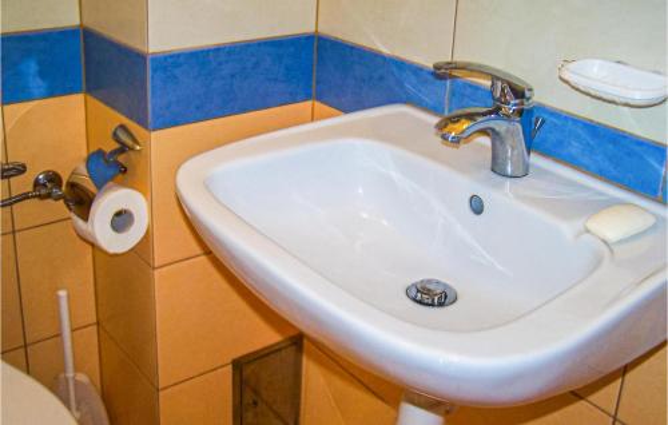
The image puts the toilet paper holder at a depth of 175 centimeters.
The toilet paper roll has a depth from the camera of 173 centimeters.
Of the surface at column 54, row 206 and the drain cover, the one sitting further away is the surface at column 54, row 206.
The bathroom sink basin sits 158 centimeters from the camera.
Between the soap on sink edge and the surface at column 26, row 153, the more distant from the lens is the surface at column 26, row 153.
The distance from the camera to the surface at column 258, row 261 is 135 centimeters.
